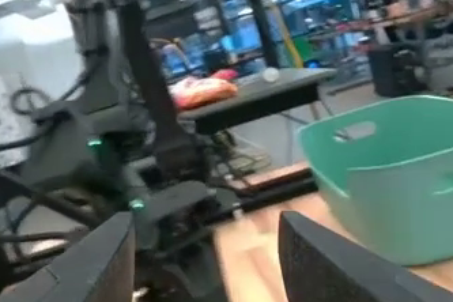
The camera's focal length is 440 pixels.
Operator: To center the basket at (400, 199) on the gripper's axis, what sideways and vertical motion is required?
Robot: right: 20.9 cm, then down: 13.4 cm
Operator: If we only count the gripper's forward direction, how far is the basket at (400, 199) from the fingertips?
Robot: 27.8 cm
